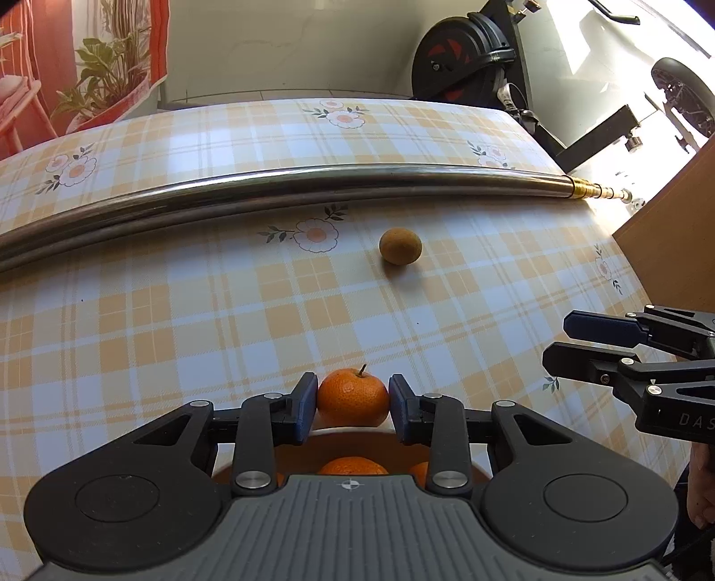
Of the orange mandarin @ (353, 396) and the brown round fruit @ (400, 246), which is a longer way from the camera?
the brown round fruit
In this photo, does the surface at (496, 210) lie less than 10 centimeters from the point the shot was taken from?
no
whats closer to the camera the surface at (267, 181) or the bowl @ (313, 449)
the bowl @ (313, 449)
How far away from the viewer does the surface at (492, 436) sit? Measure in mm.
88 millimeters
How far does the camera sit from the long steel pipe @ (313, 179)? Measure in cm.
21.8 centimeters
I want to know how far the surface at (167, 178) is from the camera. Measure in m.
0.222 meters
